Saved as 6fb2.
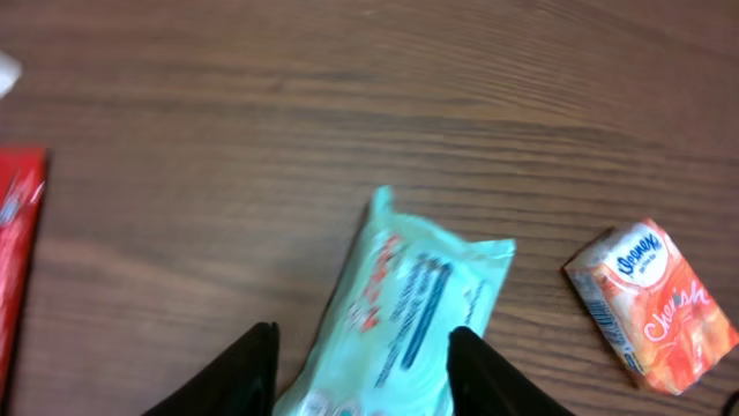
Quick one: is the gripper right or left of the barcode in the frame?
left
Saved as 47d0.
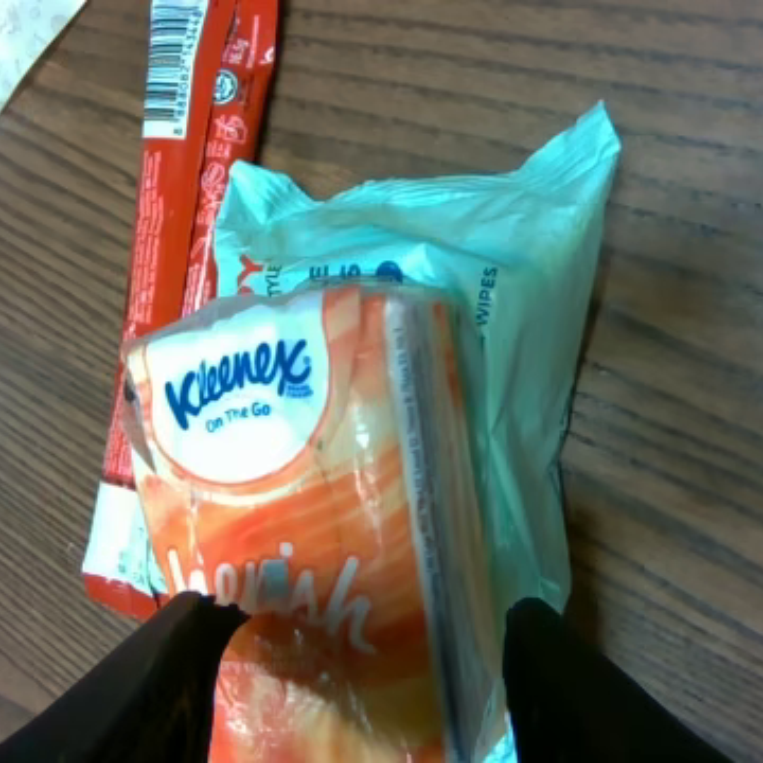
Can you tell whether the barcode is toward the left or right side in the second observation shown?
left
